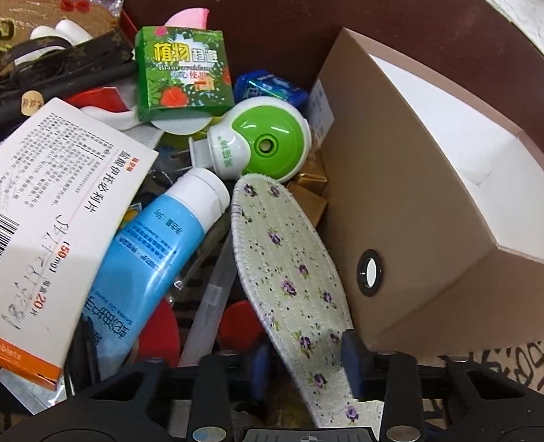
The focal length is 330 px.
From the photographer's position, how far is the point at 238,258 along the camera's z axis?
152mm

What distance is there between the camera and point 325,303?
17.0 centimetres

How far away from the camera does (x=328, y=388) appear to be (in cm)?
13.2

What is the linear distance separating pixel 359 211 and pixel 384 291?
5.6 centimetres

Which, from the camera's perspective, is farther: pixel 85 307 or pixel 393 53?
pixel 393 53

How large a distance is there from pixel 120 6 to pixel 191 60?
0.457 ft

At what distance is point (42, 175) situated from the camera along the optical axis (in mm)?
104

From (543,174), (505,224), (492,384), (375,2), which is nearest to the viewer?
(492,384)

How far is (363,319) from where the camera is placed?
6.68 inches

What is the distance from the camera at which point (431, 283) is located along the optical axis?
12.6 cm

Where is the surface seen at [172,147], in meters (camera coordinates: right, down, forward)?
(-0.067, -0.050, 0.210)

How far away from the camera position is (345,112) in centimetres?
23.4

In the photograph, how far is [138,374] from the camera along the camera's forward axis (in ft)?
0.27

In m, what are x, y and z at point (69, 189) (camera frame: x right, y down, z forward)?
(-0.078, -0.014, 0.109)

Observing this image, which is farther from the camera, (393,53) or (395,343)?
(393,53)

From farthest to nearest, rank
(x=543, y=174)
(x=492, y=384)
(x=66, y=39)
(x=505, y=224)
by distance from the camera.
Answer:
(x=505, y=224) → (x=543, y=174) → (x=66, y=39) → (x=492, y=384)

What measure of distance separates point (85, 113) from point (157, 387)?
0.468 feet

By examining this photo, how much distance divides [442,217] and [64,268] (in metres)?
0.14

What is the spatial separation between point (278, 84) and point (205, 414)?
0.28 meters

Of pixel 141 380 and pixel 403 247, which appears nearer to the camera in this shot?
pixel 141 380

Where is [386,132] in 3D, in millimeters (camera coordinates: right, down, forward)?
(64, -53, 177)

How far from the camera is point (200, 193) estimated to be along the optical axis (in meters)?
0.15

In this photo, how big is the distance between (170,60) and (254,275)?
0.14 meters
